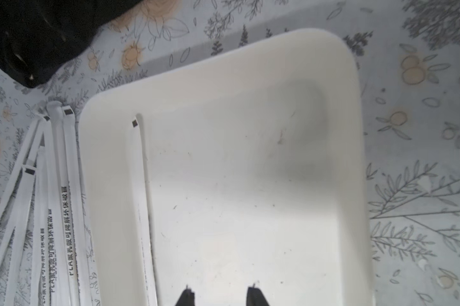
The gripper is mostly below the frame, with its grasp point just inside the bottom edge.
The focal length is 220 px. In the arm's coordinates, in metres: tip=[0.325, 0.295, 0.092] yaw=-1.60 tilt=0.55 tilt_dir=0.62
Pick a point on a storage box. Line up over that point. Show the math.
Storage box: pixel (248, 168)
Where the gripper would land: (254, 246)
Gap right in the picture ≈ -0.005 m
Gap up in the picture ≈ 0.055 m
Picture right, in the arm's axes = (cos(yaw), sin(yaw)) = (cos(-1.60), sin(-1.60)) = (-0.029, -1.000)
Picture up, in the arm's axes = (-sin(yaw), cos(yaw)) = (1.000, -0.029)
Move = gap right · picture right + gap up · picture up = -0.005 · (-0.029, -1.000) + 0.055 · (1.000, -0.029) = (0.055, 0.003) m
Target = tip + move = (0.325, 0.295) + (0.055, 0.003) = (0.380, 0.298) m
Distance to move = √(0.055² + 0.003²) = 0.055 m
Lined up already (within 0.02 m)? 0.055 ≥ 0.02, so no
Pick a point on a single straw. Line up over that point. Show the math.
Single straw: pixel (142, 202)
Where the gripper would land: (254, 246)
Gap right in the picture ≈ -0.098 m
Gap up in the picture ≈ 0.026 m
Picture right, in the arm's axes = (cos(yaw), sin(yaw)) = (cos(-1.60), sin(-1.60)) = (-0.029, -1.000)
Picture up, in the arm's axes = (-sin(yaw), cos(yaw)) = (1.000, -0.029)
Move = gap right · picture right + gap up · picture up = -0.098 · (-0.029, -1.000) + 0.026 · (1.000, -0.029) = (0.029, 0.097) m
Target = tip + move = (0.325, 0.295) + (0.029, 0.097) = (0.354, 0.392) m
Distance to move = √(0.029² + 0.097²) = 0.101 m
Lined up already (within 0.02 m)? 0.101 ≥ 0.02, so no
